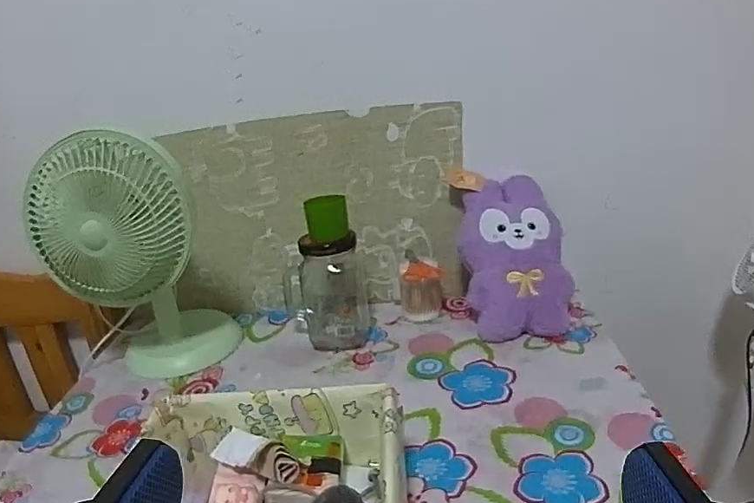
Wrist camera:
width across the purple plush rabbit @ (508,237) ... 12.0 centimetres
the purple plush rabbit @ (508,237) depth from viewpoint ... 65.0 centimetres
